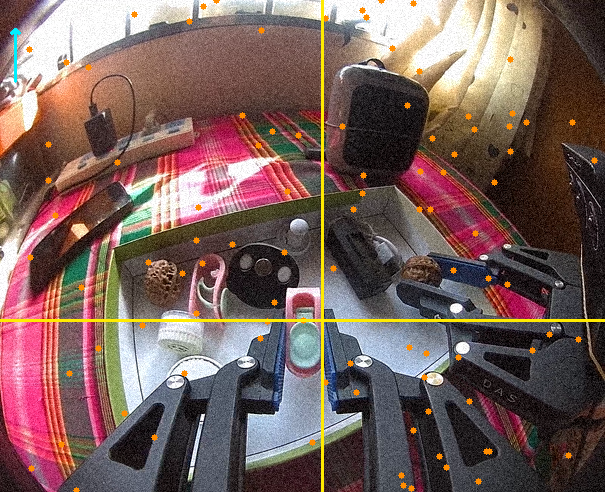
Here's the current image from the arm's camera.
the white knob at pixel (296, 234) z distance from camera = 15.6 cm
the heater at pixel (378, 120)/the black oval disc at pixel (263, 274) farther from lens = The heater
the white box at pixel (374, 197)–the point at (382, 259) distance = 6.0 cm
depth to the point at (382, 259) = 17.7 cm
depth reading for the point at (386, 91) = 18.2 cm
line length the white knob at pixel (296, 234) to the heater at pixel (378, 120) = 16.2 cm
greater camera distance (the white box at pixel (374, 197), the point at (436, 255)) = The white box at pixel (374, 197)
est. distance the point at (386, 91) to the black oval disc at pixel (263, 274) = 21.4 cm
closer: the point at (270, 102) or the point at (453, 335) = The point at (453, 335)
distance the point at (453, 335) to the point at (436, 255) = 7.3 cm
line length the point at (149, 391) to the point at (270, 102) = 51.0 cm
